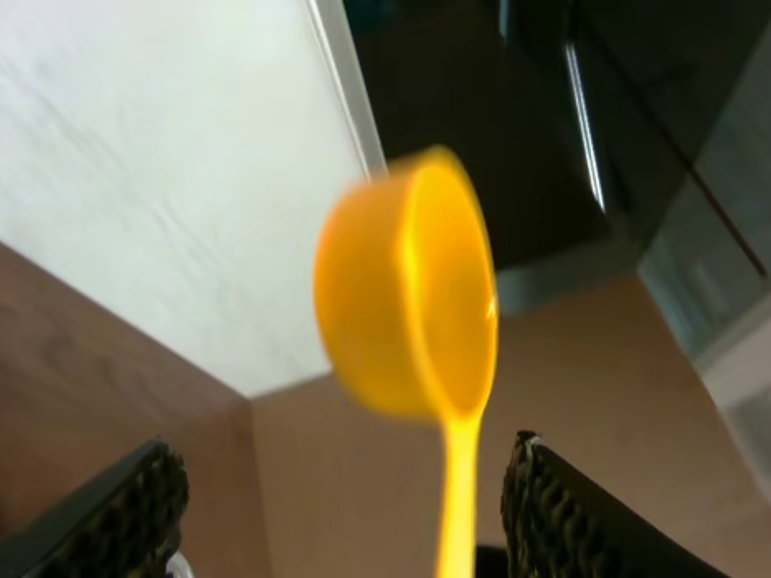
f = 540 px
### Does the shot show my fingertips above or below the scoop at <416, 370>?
Below.

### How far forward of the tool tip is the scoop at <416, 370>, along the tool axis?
26mm.

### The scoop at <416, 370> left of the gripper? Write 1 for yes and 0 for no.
0

